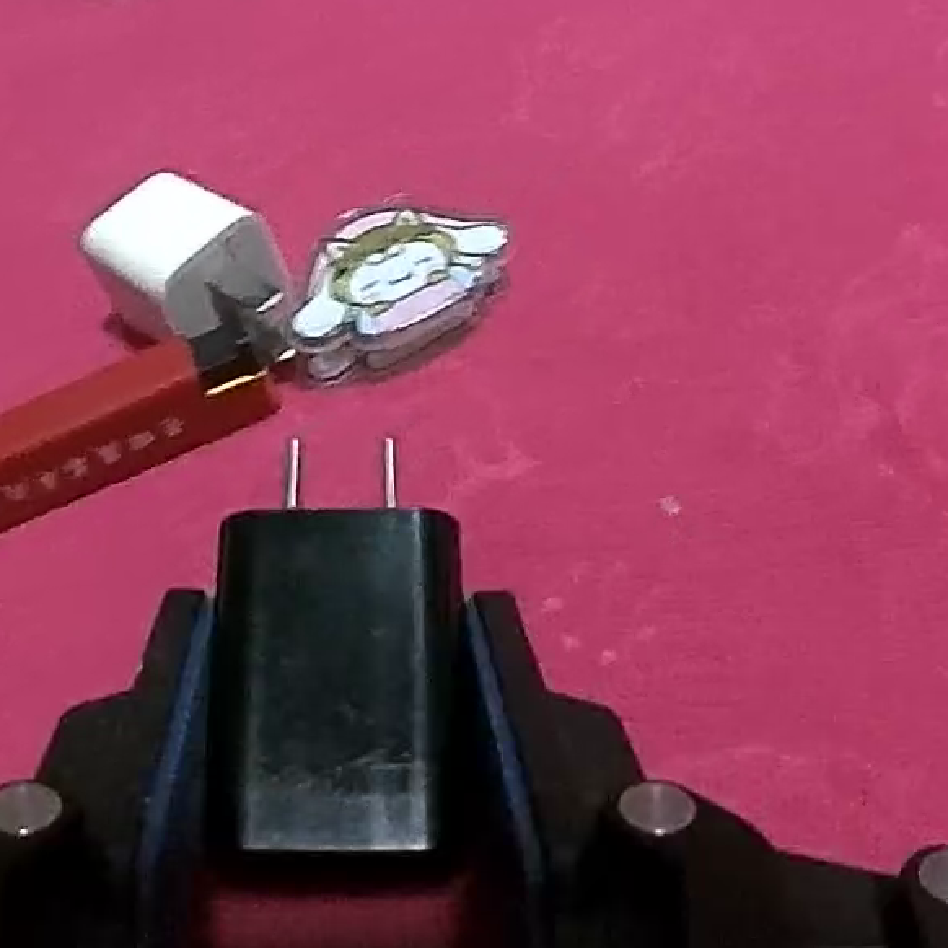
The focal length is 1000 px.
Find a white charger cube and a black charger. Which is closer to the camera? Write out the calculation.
White charger cube: pixel (178, 267), depth ≈ 17.4 cm
Black charger: pixel (341, 658), depth ≈ 10.7 cm
Compare the depths: 10.7 < 17.4
Closer: black charger
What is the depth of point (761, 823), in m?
0.110
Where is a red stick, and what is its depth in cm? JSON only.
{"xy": [72, 471], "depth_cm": 17.1}
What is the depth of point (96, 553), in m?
0.168
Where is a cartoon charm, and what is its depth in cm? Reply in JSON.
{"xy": [406, 284], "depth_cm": 17.5}
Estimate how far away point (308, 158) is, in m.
0.232
